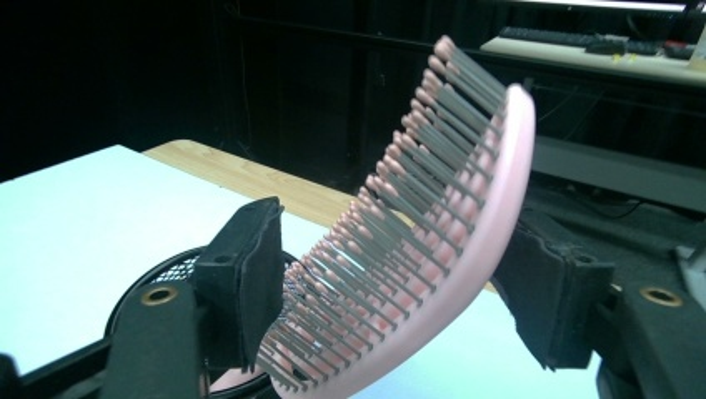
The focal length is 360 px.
the spot at pixel column 188, row 301 distance from lens:
65 millimeters
depth offset the spot at pixel column 373, row 59 relative to the spot at pixel column 293, row 379:
1234 millimeters
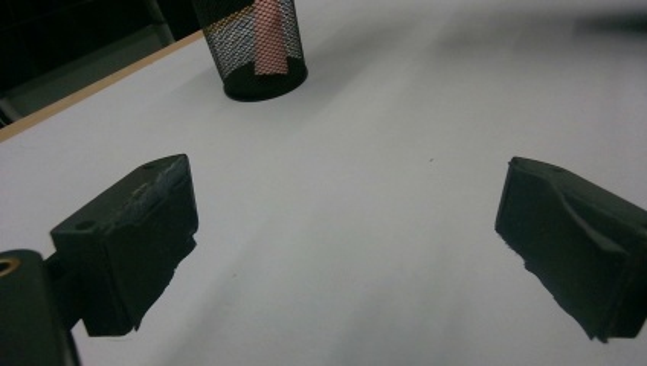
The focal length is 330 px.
the cup at pixel column 255, row 46 distance from lens:
276 millimeters
depth offset the spot at pixel column 136, row 80 relative to the spot at pixel column 185, row 351:
240 millimeters
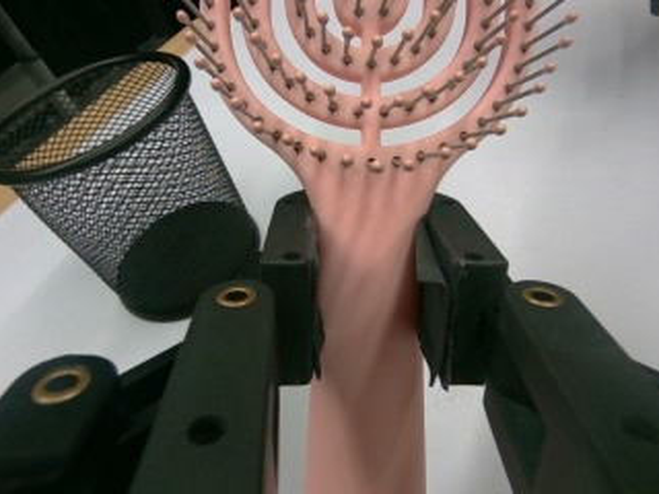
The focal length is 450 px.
the spot at pixel column 493, row 173 distance from lens:
244 millimeters
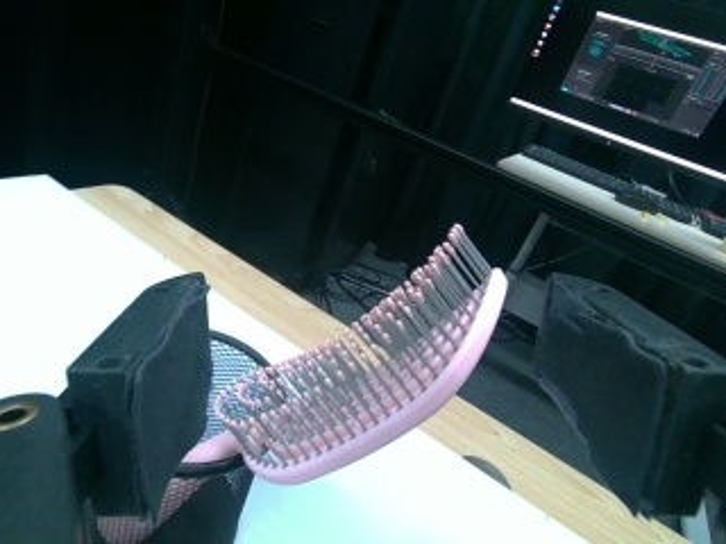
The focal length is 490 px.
the hairbrush at pixel column 386, row 363 distance from lens:
160 millimeters
